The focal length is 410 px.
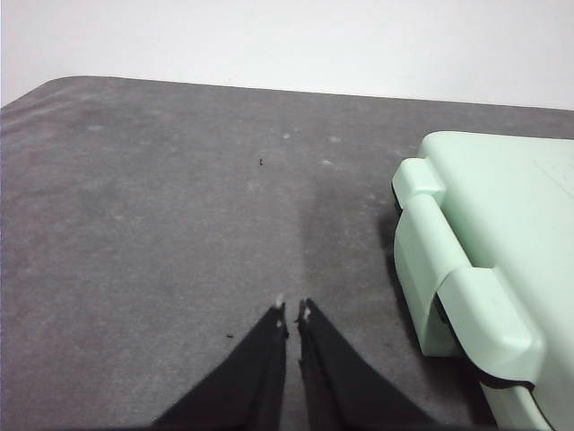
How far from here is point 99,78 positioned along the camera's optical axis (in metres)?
0.665

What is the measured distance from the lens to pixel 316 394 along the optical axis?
0.308ft

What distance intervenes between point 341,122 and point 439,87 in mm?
213

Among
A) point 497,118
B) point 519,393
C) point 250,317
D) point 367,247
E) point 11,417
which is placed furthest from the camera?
point 497,118

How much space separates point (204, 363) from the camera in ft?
0.778

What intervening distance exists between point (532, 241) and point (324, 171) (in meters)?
0.261

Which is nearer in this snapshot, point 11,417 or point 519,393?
point 519,393

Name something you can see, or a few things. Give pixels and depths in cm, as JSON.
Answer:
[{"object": "flat cover", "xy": [502, 224], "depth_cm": 22.3}]

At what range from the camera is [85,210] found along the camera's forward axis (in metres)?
0.355

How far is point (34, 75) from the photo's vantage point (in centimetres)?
66.3

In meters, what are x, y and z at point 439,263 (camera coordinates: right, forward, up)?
(0.078, 0.220, -0.026)

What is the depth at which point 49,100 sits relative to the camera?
0.569 meters

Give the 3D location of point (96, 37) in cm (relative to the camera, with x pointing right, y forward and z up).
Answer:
(-30.4, 63.0, 27.5)

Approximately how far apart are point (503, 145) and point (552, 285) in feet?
0.543

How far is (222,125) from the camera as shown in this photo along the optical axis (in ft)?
1.762

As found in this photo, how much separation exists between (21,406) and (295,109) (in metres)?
0.495

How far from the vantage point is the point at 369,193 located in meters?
0.414

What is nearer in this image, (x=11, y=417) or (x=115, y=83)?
(x=11, y=417)
